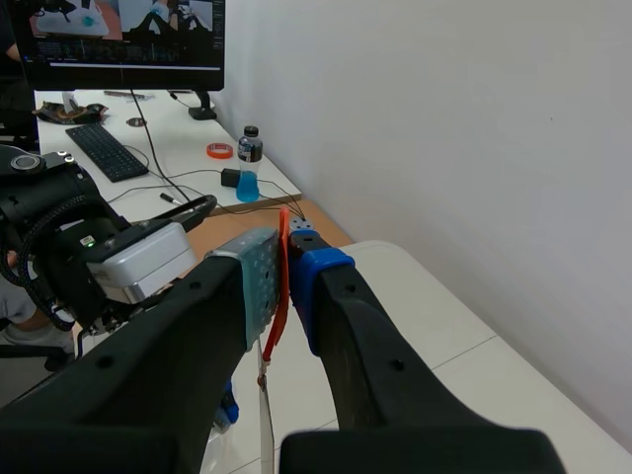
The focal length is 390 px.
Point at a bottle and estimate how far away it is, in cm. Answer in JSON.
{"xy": [251, 145], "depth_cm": 104.8}
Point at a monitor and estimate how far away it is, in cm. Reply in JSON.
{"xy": [75, 43], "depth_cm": 113.8}
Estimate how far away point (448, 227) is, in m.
0.805
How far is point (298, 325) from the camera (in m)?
0.555
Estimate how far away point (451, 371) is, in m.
0.533
